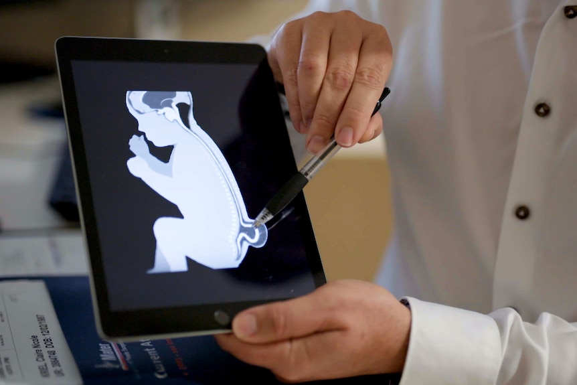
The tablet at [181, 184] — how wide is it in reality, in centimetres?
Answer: The tablet at [181, 184]: about 14.5 centimetres.
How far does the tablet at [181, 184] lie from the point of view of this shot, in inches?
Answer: It's 22.3 inches away.
